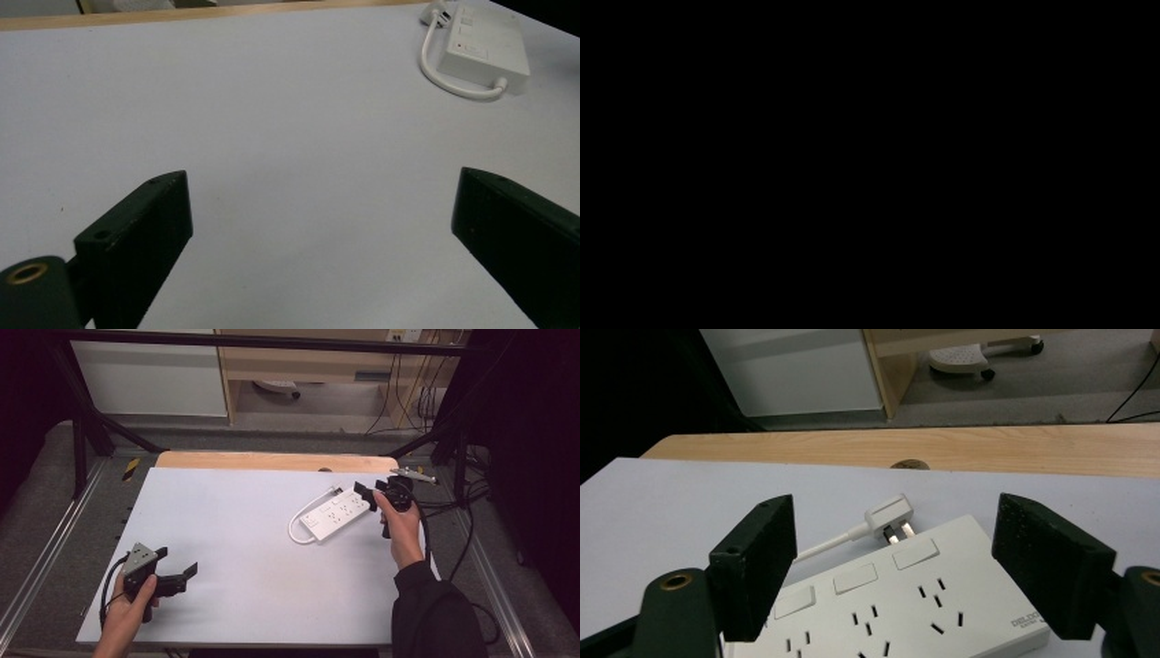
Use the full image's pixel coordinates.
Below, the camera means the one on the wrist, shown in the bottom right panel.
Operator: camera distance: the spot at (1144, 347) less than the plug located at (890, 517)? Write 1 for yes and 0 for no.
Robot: 0
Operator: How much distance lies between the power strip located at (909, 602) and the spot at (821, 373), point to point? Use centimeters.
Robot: 144.2
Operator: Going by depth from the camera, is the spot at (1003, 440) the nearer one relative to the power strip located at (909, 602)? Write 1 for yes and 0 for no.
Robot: 0
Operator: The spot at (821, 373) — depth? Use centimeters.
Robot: 144.2
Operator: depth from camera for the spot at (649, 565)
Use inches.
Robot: 12.2
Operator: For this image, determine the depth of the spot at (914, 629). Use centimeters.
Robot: 16.6
